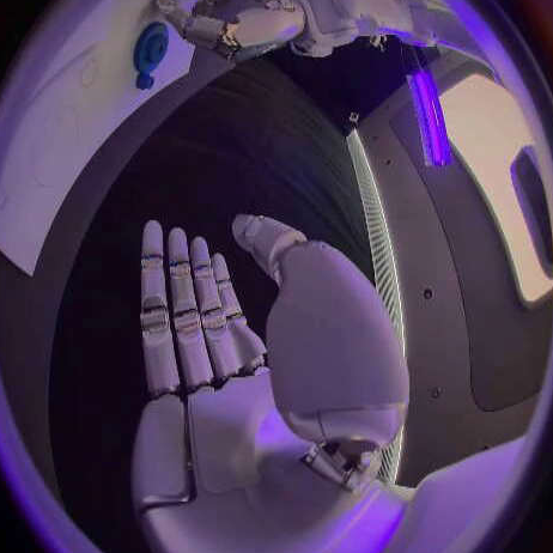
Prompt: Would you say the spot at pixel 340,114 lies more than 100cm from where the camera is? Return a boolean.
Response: true

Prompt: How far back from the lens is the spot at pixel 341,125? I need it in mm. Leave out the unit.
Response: 2113

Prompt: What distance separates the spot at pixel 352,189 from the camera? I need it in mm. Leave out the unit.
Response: 1850

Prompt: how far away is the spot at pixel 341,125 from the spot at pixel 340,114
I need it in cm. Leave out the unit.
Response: 18

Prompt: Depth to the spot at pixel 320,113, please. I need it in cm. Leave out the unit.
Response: 182

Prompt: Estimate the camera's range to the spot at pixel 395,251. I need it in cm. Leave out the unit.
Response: 152

